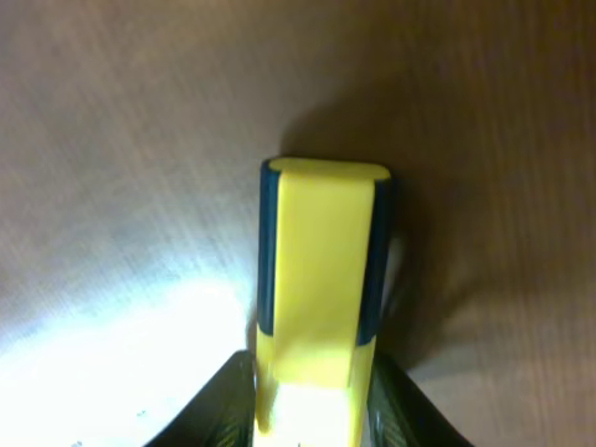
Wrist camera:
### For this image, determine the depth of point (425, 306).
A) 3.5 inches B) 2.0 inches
A) 3.5 inches

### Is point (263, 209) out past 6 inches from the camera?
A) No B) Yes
A) No

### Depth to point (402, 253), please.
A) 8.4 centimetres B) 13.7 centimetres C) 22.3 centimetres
A) 8.4 centimetres

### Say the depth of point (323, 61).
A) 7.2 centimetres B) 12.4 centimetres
A) 7.2 centimetres

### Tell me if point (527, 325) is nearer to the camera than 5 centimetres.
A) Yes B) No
B) No

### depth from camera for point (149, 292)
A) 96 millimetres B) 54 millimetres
A) 96 millimetres

